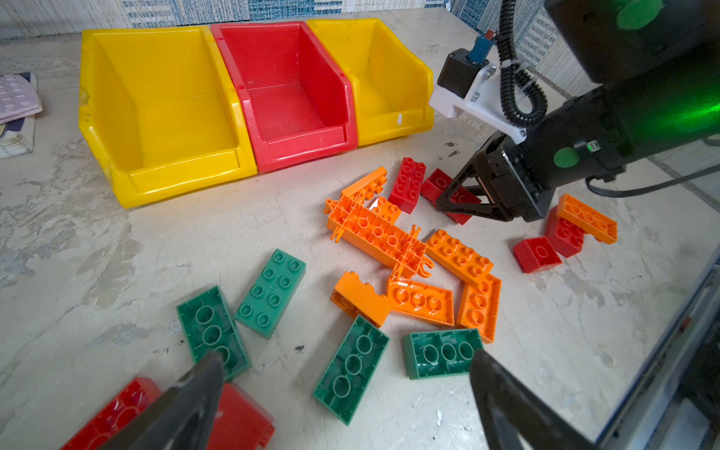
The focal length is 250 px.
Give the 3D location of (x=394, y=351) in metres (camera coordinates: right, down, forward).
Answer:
(0.043, 0.111, 0.223)

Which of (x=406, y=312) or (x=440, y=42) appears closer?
(x=406, y=312)

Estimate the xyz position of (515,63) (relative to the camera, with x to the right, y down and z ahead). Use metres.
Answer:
(0.130, -0.110, 0.191)

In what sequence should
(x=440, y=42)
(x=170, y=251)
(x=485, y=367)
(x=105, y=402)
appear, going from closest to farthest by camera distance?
1. (x=485, y=367)
2. (x=105, y=402)
3. (x=170, y=251)
4. (x=440, y=42)

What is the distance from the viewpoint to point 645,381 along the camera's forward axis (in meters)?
0.246

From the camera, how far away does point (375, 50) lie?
0.395 m

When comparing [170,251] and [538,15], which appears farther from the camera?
[538,15]

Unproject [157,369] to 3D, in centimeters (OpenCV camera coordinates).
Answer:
(-14.2, 10.7, 18.9)

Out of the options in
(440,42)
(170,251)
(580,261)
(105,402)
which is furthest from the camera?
(440,42)

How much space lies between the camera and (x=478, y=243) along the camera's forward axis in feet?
0.973

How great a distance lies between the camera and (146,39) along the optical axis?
273mm

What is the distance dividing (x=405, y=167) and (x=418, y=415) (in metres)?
0.235

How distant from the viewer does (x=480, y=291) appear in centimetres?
25.3

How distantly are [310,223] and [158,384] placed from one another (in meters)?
0.172

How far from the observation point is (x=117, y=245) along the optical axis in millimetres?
230

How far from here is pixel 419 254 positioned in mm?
243

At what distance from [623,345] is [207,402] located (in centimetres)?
38.4

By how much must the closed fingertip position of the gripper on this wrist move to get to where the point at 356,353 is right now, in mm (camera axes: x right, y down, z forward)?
(9, 51, 108)

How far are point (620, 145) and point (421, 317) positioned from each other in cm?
18.4

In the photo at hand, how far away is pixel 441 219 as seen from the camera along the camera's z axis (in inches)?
12.07

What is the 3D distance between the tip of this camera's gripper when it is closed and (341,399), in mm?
118

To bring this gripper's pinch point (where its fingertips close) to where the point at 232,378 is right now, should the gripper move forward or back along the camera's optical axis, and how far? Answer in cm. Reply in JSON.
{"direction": "forward", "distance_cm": 8.7}

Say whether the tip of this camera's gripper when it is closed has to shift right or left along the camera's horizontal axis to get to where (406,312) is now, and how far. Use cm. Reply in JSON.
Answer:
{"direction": "right", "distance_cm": 5.6}

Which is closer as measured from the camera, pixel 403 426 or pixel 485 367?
pixel 485 367

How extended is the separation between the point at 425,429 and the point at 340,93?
1.018 feet

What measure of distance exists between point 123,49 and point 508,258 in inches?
18.94

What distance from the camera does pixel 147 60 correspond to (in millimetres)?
287
